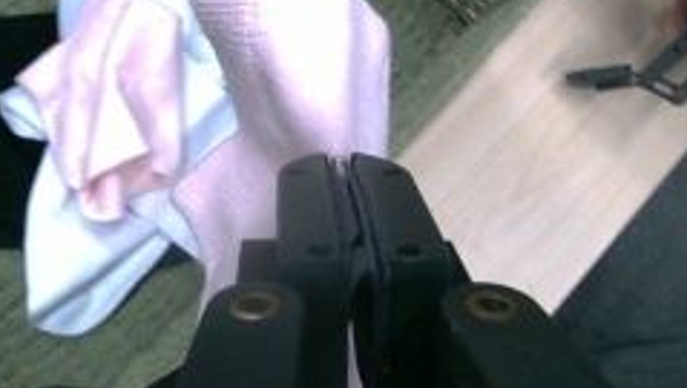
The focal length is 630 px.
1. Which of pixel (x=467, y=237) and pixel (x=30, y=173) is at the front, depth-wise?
pixel (x=30, y=173)
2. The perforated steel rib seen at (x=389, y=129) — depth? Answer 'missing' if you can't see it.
missing
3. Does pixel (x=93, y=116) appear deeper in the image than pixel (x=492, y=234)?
no
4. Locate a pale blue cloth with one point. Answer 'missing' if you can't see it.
(x=102, y=239)
